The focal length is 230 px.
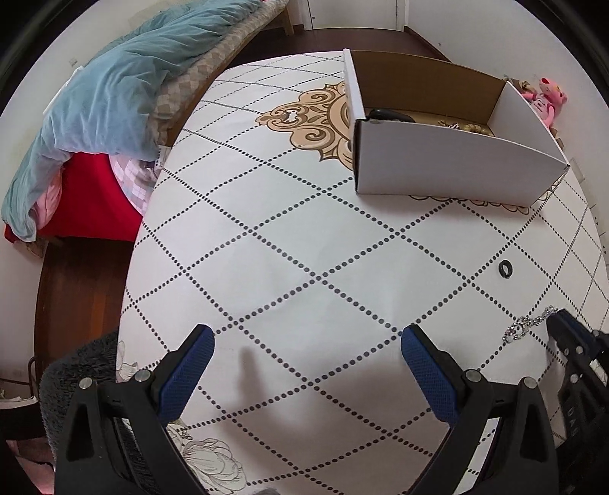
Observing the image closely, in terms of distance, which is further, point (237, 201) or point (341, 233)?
point (237, 201)

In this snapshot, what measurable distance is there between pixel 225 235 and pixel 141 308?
0.329ft

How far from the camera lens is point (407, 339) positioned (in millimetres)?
107

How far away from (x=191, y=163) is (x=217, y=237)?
0.104 meters

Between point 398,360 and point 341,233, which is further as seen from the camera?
point 341,233

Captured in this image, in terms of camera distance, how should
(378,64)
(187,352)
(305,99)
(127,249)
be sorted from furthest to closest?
(127,249) → (305,99) → (378,64) → (187,352)

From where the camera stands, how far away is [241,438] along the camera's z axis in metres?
0.119

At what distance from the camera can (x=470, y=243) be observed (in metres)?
0.142

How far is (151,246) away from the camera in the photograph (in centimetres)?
18.0

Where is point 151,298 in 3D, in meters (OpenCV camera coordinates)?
(-0.129, 0.033, 0.162)

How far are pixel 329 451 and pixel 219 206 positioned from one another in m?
0.199

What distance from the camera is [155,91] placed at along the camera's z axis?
26.8 cm

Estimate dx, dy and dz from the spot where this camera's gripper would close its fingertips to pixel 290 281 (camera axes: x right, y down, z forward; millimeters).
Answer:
(-10, -20, 22)

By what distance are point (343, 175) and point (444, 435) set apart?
207mm

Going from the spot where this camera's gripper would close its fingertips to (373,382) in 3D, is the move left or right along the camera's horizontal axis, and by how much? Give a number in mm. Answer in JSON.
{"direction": "right", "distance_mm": 41}

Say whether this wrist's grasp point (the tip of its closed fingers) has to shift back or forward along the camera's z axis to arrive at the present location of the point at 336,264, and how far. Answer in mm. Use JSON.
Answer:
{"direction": "forward", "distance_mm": 21}

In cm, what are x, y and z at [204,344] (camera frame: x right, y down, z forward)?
(-5.0, 4.2, 10.2)

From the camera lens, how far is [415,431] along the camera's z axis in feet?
0.349

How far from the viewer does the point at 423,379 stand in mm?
83

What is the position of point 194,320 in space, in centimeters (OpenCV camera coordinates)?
(-8.1, 4.5, 15.2)

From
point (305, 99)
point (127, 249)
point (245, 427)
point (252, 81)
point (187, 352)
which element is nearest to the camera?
point (187, 352)

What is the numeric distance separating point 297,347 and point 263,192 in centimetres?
12.0

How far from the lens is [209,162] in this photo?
0.204m

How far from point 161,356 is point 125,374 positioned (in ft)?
0.187

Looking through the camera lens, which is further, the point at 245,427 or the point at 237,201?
the point at 237,201

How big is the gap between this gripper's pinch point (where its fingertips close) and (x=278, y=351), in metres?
0.030

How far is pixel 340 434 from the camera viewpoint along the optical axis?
0.374 ft
